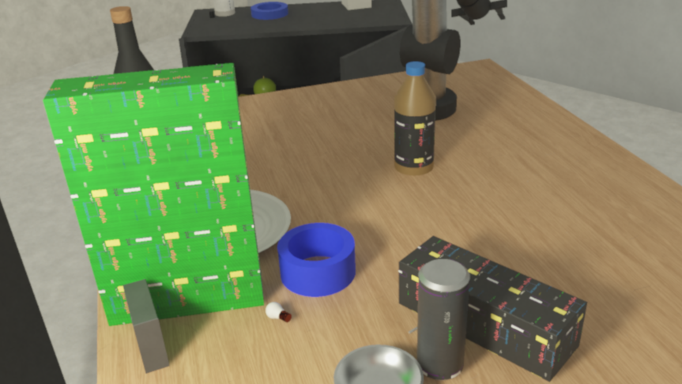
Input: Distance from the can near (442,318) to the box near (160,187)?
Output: 13.5 inches
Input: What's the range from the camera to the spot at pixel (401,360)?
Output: 29.7 inches
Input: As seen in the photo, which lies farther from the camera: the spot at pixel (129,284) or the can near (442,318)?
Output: The spot at pixel (129,284)
